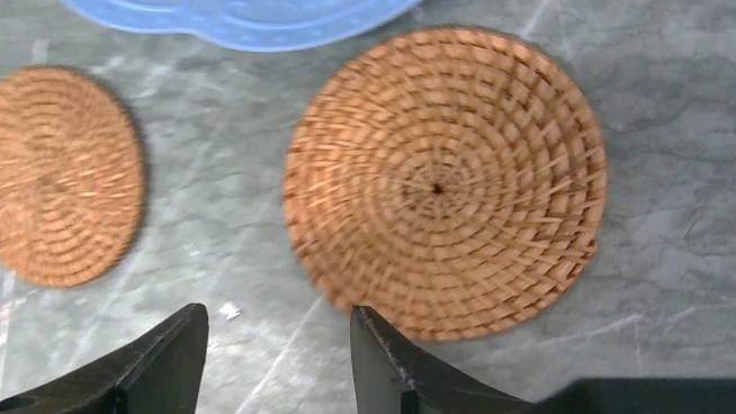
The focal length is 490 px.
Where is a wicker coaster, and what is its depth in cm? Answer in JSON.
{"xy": [445, 171], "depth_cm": 16.6}
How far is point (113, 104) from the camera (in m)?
0.204
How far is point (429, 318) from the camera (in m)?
0.172
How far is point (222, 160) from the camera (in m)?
0.195
